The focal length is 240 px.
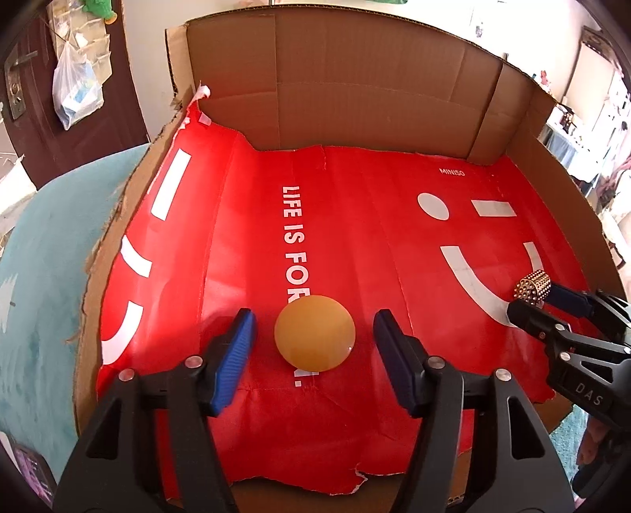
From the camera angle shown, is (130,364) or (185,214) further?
(185,214)

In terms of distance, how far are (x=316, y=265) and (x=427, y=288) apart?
7.2 cm

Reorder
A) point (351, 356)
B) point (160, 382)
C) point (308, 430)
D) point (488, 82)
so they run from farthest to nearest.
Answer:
point (488, 82) → point (351, 356) → point (308, 430) → point (160, 382)

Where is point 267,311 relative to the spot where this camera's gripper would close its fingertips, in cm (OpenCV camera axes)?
(-2.5, -0.2, 0.0)

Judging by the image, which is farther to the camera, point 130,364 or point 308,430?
point 308,430

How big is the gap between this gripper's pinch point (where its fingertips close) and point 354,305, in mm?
24

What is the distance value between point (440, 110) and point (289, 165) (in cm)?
15.9

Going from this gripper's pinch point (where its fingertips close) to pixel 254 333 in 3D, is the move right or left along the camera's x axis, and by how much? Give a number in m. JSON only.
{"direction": "left", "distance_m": 0.030}

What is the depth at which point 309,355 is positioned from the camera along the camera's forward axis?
0.339ft

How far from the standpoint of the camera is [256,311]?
12.9 centimetres

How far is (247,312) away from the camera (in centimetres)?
11.3

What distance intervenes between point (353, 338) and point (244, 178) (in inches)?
5.48

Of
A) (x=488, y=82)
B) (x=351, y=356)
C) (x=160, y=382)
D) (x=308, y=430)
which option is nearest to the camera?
(x=160, y=382)

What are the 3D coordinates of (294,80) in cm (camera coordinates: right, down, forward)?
(-1.5, -13.8, 16.1)

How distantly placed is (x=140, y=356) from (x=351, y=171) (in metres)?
0.20

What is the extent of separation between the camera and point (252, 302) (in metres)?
0.13

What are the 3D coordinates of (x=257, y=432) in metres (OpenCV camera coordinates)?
(-0.027, 0.087, 0.092)

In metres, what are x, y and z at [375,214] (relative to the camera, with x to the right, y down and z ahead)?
(0.045, -0.027, 0.174)

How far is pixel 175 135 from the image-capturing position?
0.13m

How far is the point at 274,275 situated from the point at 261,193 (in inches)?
2.80

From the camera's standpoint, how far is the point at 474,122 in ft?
0.62

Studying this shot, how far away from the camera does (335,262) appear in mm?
150

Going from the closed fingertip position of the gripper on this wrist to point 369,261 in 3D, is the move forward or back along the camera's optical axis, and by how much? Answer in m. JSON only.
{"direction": "forward", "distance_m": 0.021}

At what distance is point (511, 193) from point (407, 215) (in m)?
0.17

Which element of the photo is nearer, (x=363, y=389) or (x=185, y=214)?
(x=363, y=389)

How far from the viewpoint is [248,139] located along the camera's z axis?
0.20m

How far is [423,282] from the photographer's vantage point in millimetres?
144
